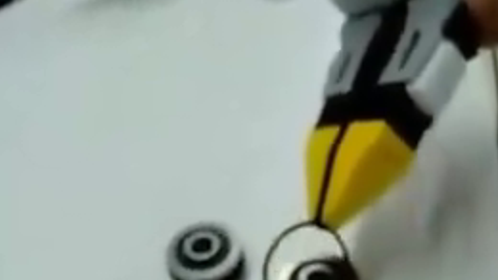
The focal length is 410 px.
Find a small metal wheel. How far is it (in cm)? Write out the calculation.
Position in the image: (205, 257)
Opposite edges: (167, 260), (244, 260)
Span in pixels = 244 − 167 = 77 px
Real span ≈ 4.1 cm
Distance from the camera = focal length × real span ÷ span in pixels = 410 × 4.1 ÷ 77 = 21.8 cm
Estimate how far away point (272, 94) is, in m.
0.37
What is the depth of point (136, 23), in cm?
58.6
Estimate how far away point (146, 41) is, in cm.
51.6
